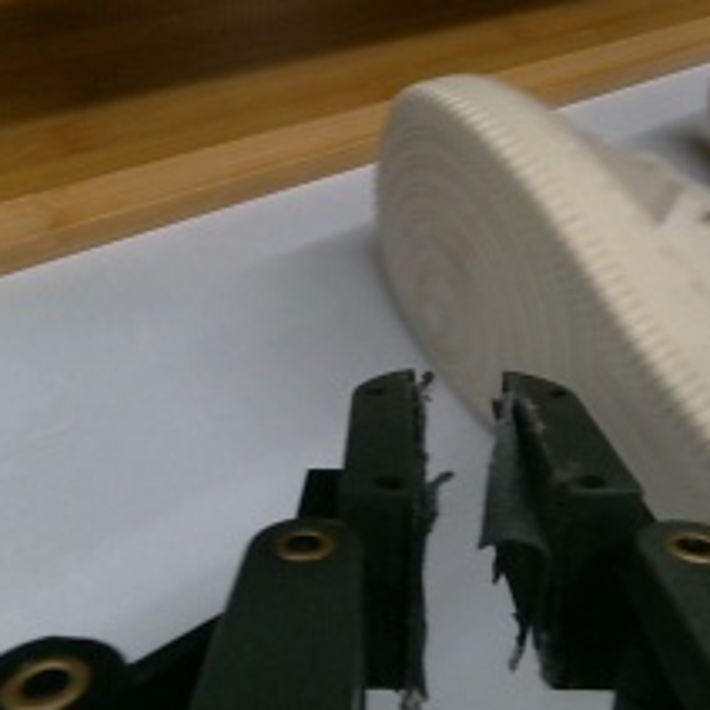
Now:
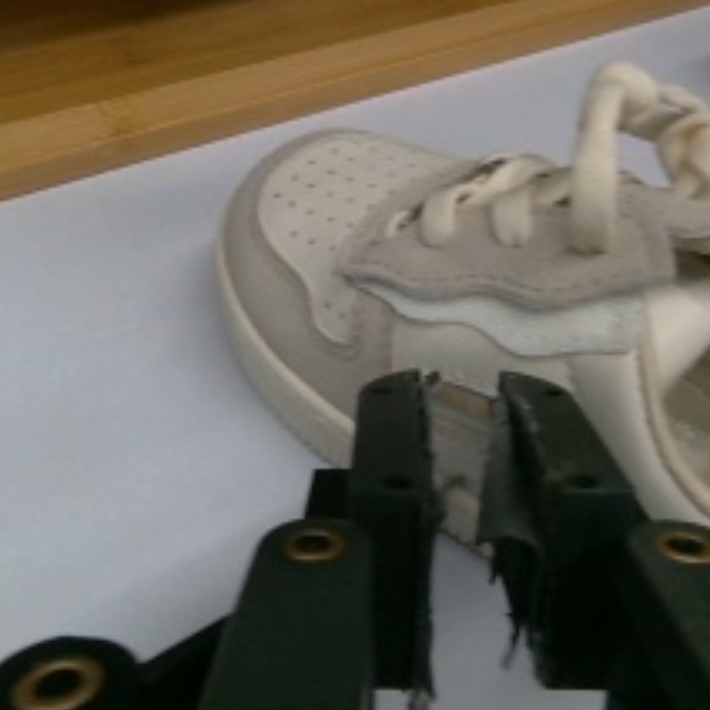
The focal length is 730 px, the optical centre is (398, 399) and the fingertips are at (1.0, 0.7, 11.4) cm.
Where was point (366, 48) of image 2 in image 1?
[304, 134]
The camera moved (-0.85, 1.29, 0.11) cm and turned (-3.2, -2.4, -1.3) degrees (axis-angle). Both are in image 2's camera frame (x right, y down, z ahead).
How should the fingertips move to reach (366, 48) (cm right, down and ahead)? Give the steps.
In image 1: (304, 134)
Lens distortion: small
Without the rotation = (304, 134) rotated by (3.2, 2.4, 1.3) degrees = (340, 86)
Disparity in y = 86 - 48 = 38 px
Pixels from centre = 86 - 399 = -313 px
Depth = (focal length * move down - pixels from centre * move ahead) / disparity = (730 * 1.29 - (-313) * 0.11) / 38 = (941.7 - (-34.43)) / 38 = 976.13 / 38 = 25.7 cm
Right of the camera = (x - centre x) * depth / focal length = (366 - 398) * 25.7 / 730 = -1.1 cm
Down from the camera = (y - centre y) * depth / focal length = (48 - 399) * 25.7 / 730 = -12.4 cm
Offset = (right, down, depth) - fingertips = (-1.1, -12.4, 25.7) - (1.0, 0.7, 11.4) = (-2.1, -13.1, 14.3) cm
Would the fingertips close on that exact spot? no
